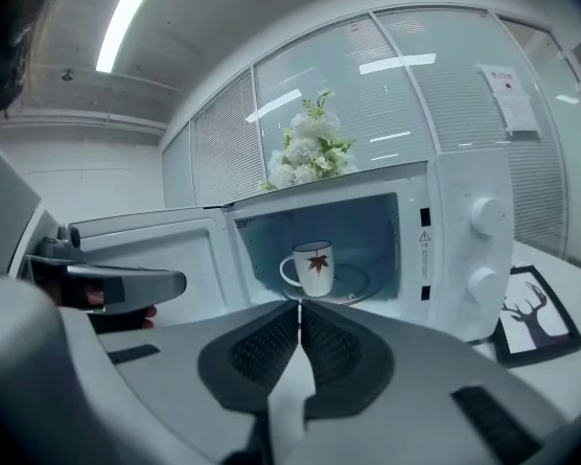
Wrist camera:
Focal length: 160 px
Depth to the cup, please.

I'd estimate 27.0 cm.

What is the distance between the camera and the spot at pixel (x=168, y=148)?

Its depth is about 194.2 cm.

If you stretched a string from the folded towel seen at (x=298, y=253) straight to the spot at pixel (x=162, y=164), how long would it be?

I can't find the folded towel in this picture.

